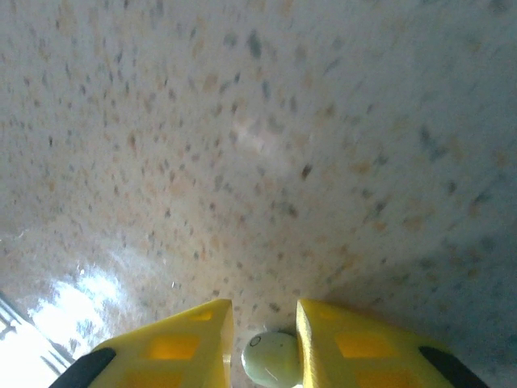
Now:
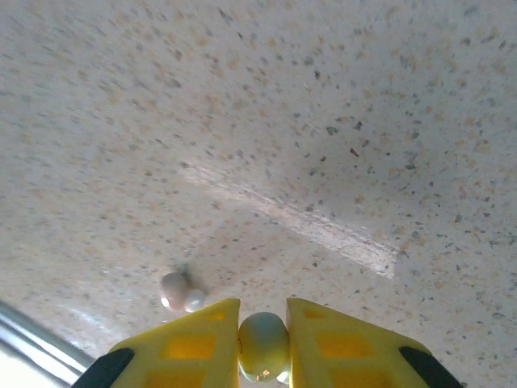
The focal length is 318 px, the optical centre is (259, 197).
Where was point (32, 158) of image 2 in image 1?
[58, 210]
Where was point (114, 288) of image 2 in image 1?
hidden
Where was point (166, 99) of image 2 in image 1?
[265, 223]
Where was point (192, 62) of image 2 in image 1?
[331, 192]
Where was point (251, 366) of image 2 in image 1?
moved
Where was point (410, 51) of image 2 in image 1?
out of view
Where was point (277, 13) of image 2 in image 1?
out of view
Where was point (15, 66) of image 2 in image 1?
[38, 97]
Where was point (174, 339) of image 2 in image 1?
on the gripper
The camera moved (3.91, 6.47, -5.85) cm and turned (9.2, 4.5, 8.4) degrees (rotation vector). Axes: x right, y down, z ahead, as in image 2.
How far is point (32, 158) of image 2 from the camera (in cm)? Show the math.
In image 1: (58, 210)
Lens distortion: small
With the camera's turn undone = (58, 210) rotated by (-9.2, -4.5, -8.4) degrees = (23, 298)
Disparity in y = 298 - 158 = 140 px
Pixels from centre = 298 - 197 = 101 px
Depth = (focal length · move down - pixels from centre · move ahead) / disparity = (318 · 6.47 - 101 · (-5.85)) / 140 = (2057.46 - (-590.85)) / 140 = 2648.31 / 140 = 18.9 cm
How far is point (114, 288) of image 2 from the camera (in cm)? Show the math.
In image 1: hidden, so can't triangulate
Depth ≈ 20.4 cm
